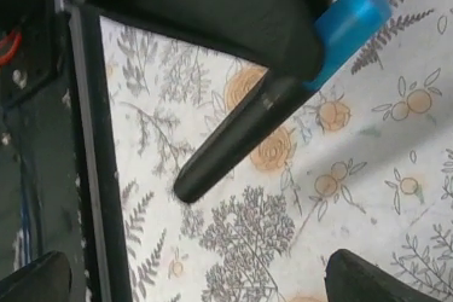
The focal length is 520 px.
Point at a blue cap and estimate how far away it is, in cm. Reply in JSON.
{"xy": [356, 15], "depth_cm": 15.6}
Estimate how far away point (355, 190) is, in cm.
26.2
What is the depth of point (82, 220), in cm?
37.5
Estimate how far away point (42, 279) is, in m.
0.123
